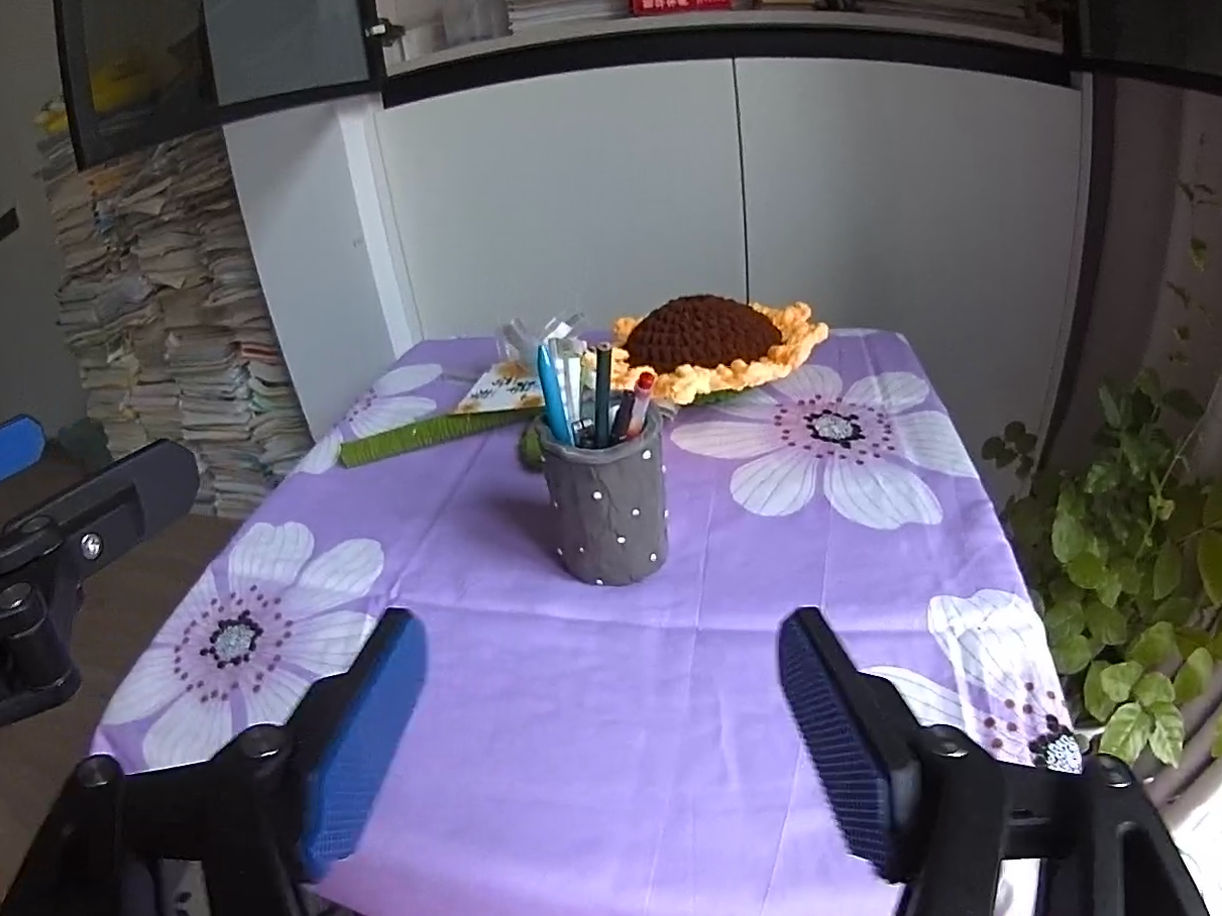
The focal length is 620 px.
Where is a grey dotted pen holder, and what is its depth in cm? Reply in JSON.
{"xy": [606, 498], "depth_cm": 34.0}
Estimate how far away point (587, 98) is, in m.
0.741
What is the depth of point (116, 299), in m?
1.094
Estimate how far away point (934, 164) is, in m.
0.702
